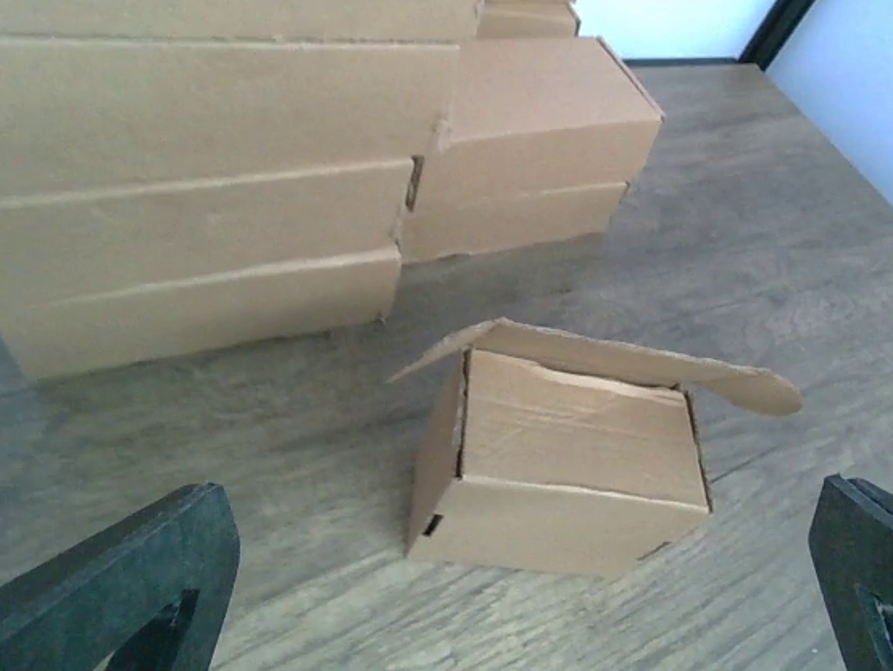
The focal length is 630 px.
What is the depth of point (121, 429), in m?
0.303
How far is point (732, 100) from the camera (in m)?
0.700
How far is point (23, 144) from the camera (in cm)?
20.8
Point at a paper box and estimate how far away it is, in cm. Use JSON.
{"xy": [552, 113], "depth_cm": 39.1}
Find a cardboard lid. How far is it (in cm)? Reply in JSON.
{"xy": [756, 389], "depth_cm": 27.2}
